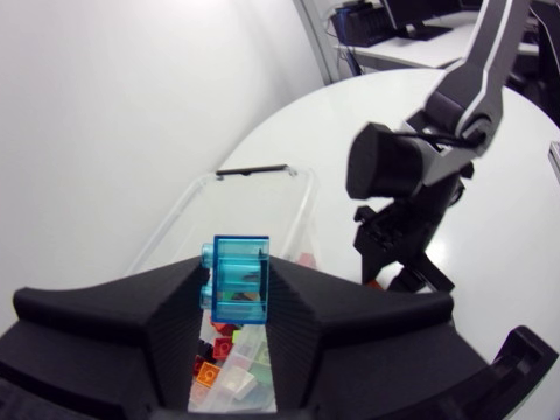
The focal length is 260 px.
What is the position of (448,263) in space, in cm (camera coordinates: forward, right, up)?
(32.7, 25.1, -8.0)

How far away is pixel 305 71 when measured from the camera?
1.203m

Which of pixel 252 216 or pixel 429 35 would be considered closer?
pixel 252 216

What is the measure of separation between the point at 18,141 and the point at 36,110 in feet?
0.237

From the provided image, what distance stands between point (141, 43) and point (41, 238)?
0.506 metres

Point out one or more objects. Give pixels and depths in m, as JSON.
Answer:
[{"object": "container", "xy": [267, 186], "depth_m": 0.338}, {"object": "translucent blue brick", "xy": [238, 277], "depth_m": 0.097}]

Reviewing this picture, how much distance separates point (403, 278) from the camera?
269 millimetres

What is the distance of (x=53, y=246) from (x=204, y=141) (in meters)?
0.489

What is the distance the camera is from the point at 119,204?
0.505 m

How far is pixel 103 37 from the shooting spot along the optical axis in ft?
1.288

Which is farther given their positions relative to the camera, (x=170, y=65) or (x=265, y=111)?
(x=265, y=111)

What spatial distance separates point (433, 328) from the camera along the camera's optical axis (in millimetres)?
47

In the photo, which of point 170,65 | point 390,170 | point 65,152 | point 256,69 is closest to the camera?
point 390,170

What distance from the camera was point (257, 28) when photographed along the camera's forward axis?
86.3 cm

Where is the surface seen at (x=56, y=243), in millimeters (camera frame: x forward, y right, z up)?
(382, -433, -77)

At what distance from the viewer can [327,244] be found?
43.5cm

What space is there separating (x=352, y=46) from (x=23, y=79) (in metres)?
1.412

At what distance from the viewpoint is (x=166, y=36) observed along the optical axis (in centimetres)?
53.9
